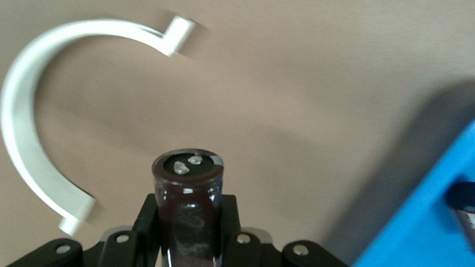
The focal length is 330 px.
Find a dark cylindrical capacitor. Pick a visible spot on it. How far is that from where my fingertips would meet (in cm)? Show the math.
Where the fingertips would meet: at (190, 225), depth ≈ 16.4 cm
Dark cylindrical capacitor: at (188, 175), depth ≈ 13.1 cm
Forward = object depth - fingertip depth = 13.1 - 16.4 = -3.3 cm
Right of the fingertips ≈ 0.1 cm
Down from the fingertips ≈ -3.2 cm
Distance = √(forward² + right² + down²) = √((-3.3)² + 0.1² + (-3.2)²) = 4.6 cm
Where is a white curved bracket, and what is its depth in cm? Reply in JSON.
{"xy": [58, 192], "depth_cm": 26.3}
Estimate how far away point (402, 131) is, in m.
0.23
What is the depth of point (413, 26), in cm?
21.1
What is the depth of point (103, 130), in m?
0.26
